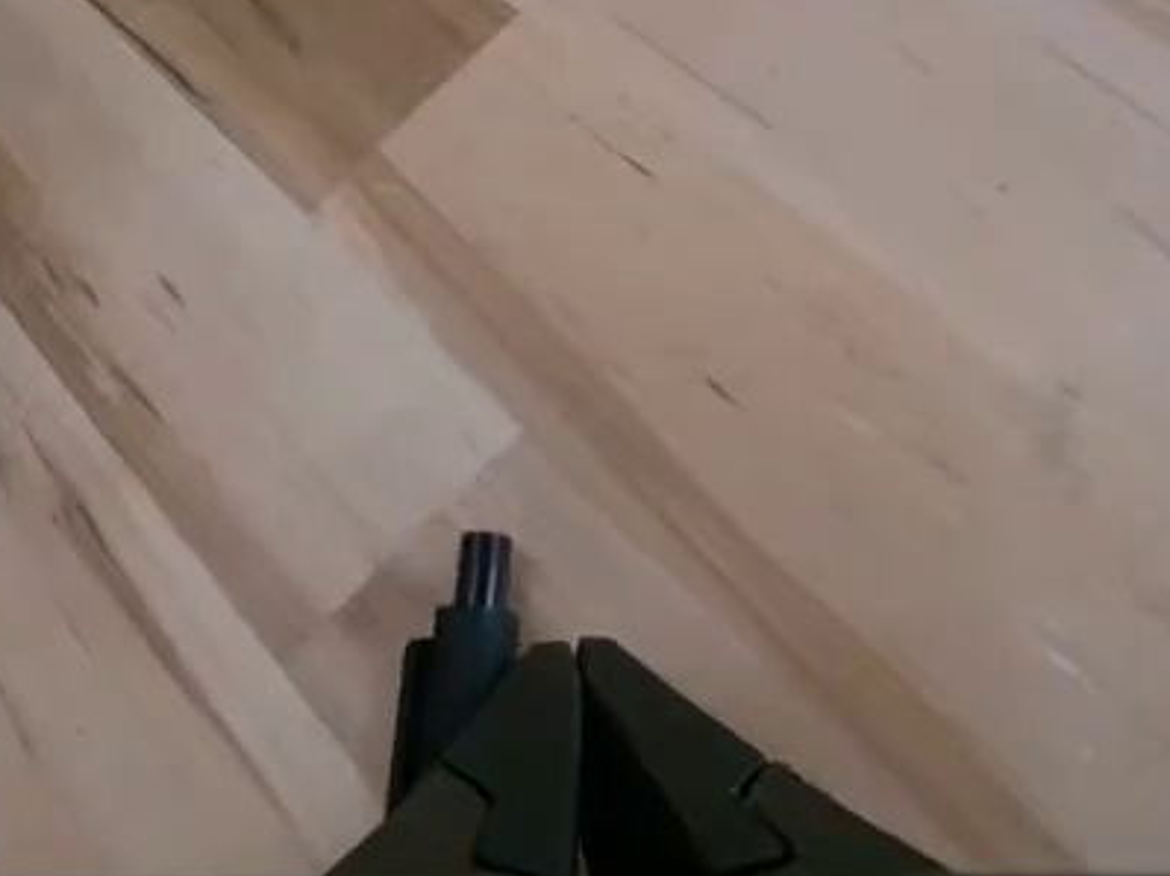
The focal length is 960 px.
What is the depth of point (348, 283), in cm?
13.4
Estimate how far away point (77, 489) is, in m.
0.137
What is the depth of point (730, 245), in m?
0.121
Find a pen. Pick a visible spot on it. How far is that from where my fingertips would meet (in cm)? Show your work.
Where the fingertips would meet: pixel (590, 680), depth ≈ 10.9 cm
Pen: pixel (454, 662), depth ≈ 11.1 cm
Forward = object depth - fingertip depth = 11.1 - 10.9 = 0.2 cm
Right of the fingertips ≈ -1.6 cm
Down from the fingertips ≈ -0.2 cm
Straight-line distance = sqrt(forward^2 + right^2 + down^2) = sqrt(0.2^2 + (-1.6)^2 + (-0.2)^2) = 1.6 cm
